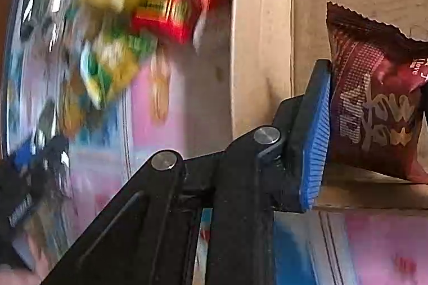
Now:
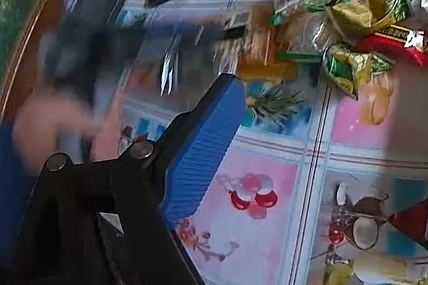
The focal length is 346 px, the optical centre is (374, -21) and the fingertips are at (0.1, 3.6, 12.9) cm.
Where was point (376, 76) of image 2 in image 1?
[149, 62]
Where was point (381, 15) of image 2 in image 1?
out of view
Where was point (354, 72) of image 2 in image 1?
[102, 70]
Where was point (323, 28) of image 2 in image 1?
[90, 22]
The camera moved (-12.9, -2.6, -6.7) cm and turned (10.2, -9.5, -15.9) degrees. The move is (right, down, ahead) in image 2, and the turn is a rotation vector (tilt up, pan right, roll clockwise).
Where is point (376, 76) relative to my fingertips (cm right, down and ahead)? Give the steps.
Same point in image 1: (149, 62)
Lens distortion: too large to triangulate
Estimated depth ≈ 27.1 cm
Right of the camera ≈ 0.1 cm
Down from the camera ≈ 7.8 cm
From the fingertips = (right, down, depth) - fingertips = (0.1, 7.8, 27.1) - (0.1, 3.6, 12.9) = (0.0, 4.2, 14.2) cm
Is that point where the fingertips would close? no
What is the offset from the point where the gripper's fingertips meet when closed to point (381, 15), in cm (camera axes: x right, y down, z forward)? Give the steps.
Same point in image 1: out of view, so can't triangulate
Estimated depth ≈ 26.8 cm
Right of the camera = (x - centre x) × depth / focal length = (381 - 374) × 26.8 / 346 = 0.5 cm
Down from the camera = (y - centre y) × depth / focal length = (15 - (-21)) × 26.8 / 346 = 2.8 cm
From the fingertips = (right, down, depth) - fingertips = (0.5, 2.8, 26.8) - (0.1, 3.6, 12.9) = (0.4, -0.8, 13.9) cm
Is that point where the fingertips would close? no
